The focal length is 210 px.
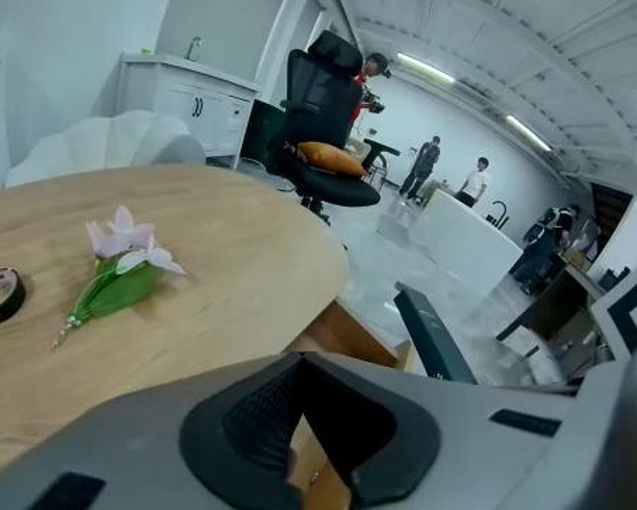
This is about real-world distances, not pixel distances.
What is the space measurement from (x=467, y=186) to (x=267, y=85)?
411.9 centimetres

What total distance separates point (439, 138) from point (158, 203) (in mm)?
5103

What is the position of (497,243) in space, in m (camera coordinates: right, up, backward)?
(1.589, 0.093, -1.610)

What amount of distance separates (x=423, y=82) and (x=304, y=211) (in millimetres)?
5178

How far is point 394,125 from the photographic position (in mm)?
4148

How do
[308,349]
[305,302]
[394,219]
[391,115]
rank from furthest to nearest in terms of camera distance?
[391,115]
[394,219]
[308,349]
[305,302]

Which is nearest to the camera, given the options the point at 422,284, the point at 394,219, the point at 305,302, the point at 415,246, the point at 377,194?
the point at 305,302

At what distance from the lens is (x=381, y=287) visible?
1.198 metres

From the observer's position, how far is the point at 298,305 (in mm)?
252

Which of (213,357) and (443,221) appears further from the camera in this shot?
(443,221)

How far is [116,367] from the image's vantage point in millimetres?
111

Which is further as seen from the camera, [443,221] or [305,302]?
[443,221]

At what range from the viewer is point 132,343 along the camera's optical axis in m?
0.132

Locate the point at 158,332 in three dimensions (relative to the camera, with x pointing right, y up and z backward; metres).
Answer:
(-0.140, -0.070, -0.152)

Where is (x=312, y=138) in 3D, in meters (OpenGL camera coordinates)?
(-0.023, 0.641, -1.076)

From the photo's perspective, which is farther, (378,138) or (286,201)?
(378,138)

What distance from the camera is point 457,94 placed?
322.0 cm

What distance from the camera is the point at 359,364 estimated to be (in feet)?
0.314

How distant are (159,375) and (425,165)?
15.988 feet

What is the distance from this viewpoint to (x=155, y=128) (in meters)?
0.733

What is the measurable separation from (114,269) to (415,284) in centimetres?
152.1

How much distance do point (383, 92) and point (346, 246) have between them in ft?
14.716

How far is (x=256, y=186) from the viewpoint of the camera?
49.8 cm
